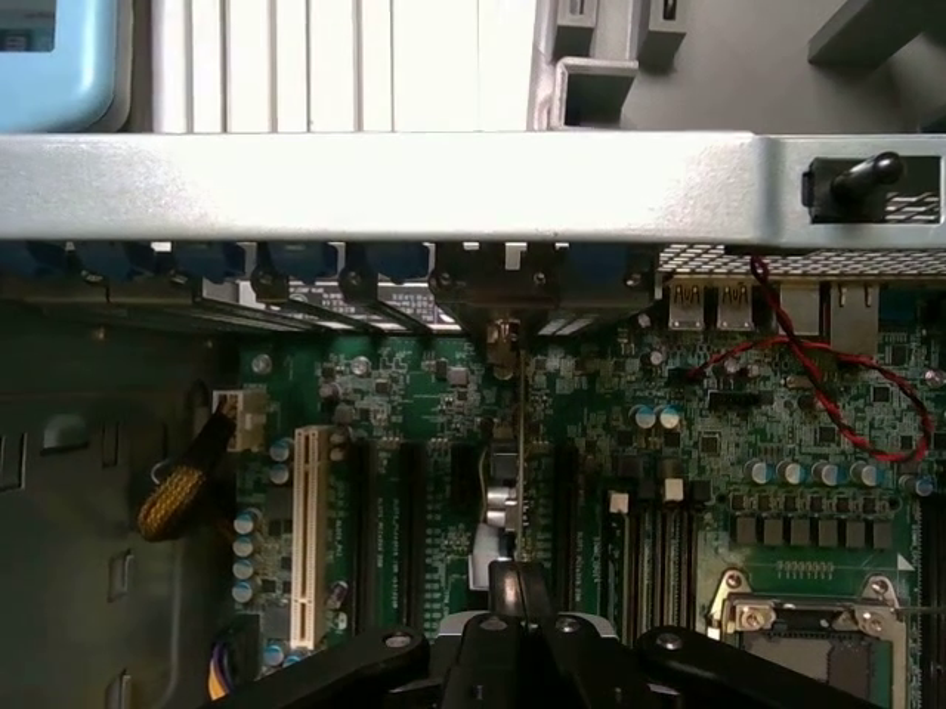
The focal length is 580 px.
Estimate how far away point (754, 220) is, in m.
0.085
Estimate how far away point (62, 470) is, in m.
0.157
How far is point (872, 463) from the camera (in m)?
0.227
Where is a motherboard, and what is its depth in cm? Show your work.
Position in the image: (704, 502)
Opposite edges: (238, 481), (923, 521)
Apparent size = sqrt((923 - 238)^2 + (521 - 481)^2) = 686 px
Actual size ≈ 27.5 cm
Depth = focal length * actual size / apparent size = 580 * 27.5 / 686 = 23.3 cm
